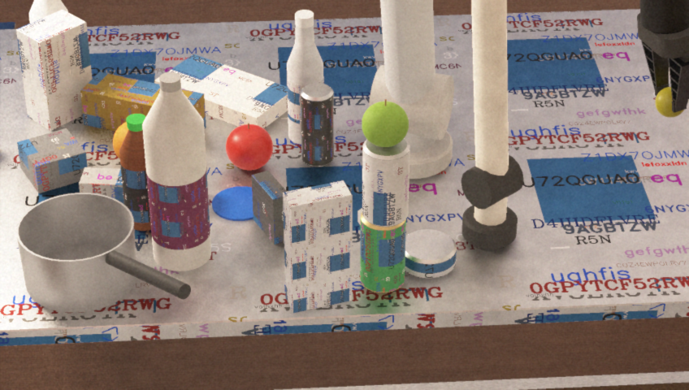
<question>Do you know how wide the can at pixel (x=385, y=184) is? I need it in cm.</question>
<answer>Roughly 6 cm.</answer>
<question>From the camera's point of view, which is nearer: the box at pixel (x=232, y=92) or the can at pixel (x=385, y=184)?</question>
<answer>The can is in front.</answer>
